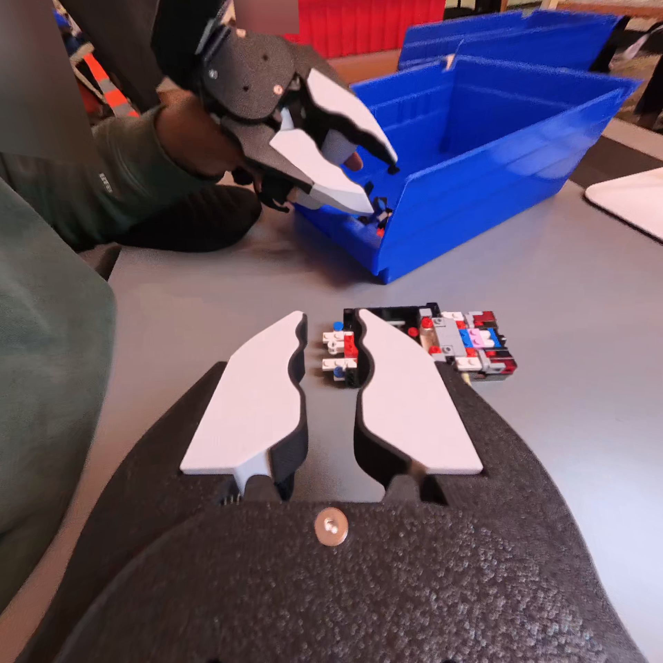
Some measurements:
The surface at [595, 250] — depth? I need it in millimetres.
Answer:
268 millimetres
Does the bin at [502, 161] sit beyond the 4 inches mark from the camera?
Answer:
Yes
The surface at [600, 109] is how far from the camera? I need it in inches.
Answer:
9.6 inches
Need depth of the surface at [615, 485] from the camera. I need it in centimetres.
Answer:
15.2 centimetres
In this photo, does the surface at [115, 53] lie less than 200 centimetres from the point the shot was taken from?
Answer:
Yes
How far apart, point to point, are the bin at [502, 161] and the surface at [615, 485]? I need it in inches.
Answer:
8.9 inches
